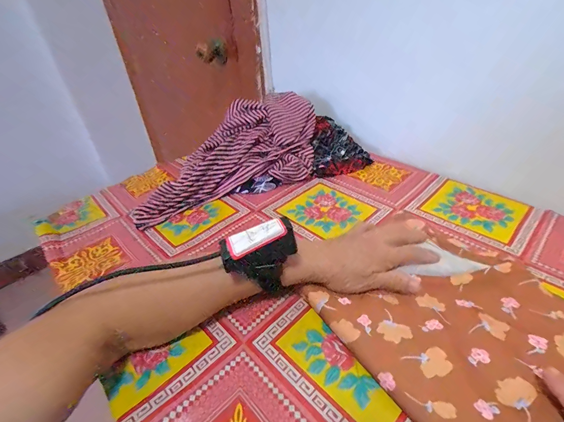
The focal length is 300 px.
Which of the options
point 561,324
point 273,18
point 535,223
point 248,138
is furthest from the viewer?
point 273,18

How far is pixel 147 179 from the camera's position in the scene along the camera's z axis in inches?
22.31

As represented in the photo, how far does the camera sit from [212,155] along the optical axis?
51.3 cm

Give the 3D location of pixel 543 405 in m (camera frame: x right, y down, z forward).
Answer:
(0.193, 0.143, 0.220)

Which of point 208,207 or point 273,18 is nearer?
point 208,207

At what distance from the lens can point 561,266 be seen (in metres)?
0.35

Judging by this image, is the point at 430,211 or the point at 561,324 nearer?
the point at 561,324

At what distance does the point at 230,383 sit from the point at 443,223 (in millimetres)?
342

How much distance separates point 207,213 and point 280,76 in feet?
1.35

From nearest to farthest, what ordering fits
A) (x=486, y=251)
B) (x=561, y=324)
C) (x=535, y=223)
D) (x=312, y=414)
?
(x=312, y=414)
(x=561, y=324)
(x=486, y=251)
(x=535, y=223)

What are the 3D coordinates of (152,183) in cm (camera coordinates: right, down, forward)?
(-24.4, -5.1, 56.4)

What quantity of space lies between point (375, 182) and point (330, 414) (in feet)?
1.21

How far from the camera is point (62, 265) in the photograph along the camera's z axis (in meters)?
0.40

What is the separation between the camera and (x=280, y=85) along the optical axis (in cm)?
71.6

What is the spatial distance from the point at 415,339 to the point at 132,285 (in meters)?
0.26

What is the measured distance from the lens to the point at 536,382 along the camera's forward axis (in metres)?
0.23

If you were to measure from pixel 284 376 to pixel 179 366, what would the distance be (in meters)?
0.10

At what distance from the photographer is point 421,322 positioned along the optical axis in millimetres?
282

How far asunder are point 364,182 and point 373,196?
0.140ft

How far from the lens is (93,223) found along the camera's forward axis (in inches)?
18.55

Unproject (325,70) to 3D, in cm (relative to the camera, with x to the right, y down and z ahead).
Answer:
(9.6, -31.0, 66.1)

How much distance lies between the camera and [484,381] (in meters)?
0.24

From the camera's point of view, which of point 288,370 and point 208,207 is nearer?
point 288,370
